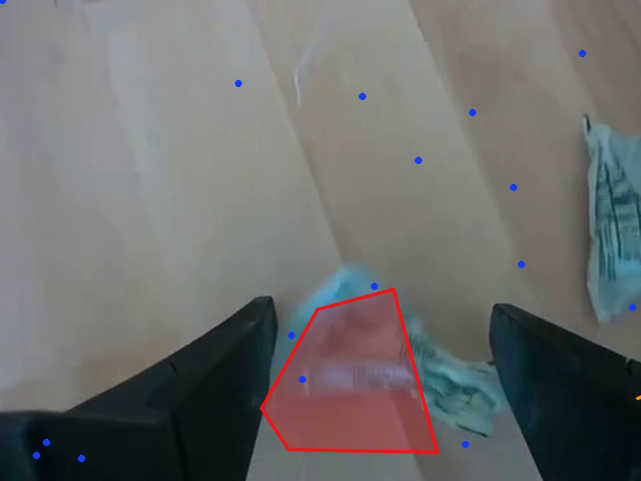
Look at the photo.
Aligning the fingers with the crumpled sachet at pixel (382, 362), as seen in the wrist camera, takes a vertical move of 0.4 centimeters down.
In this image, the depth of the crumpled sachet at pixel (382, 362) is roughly 10.1 centimeters.
